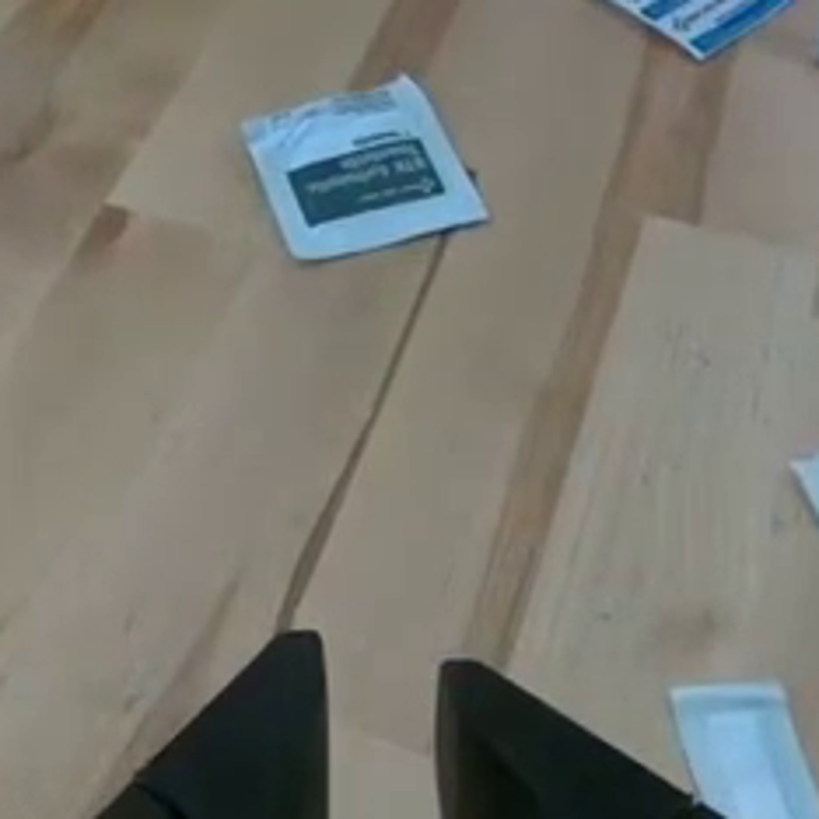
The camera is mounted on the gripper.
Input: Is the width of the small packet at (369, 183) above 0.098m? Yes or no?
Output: no
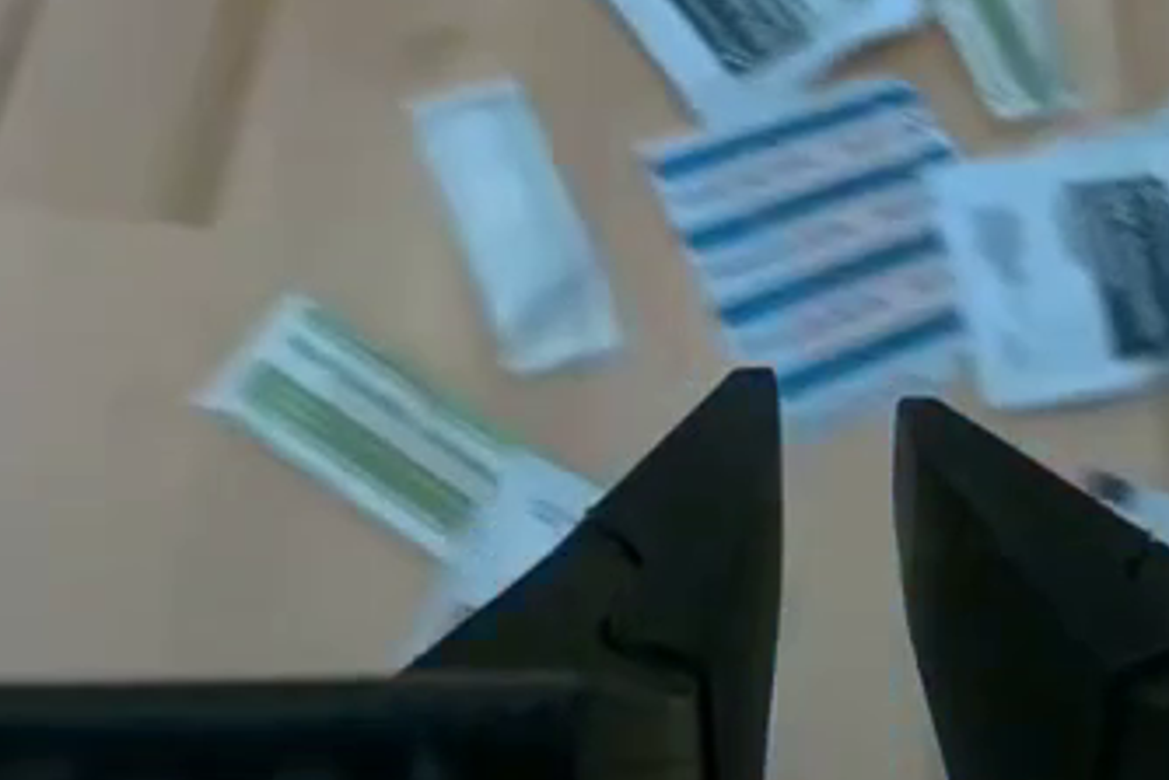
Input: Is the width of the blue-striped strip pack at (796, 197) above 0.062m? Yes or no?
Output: no
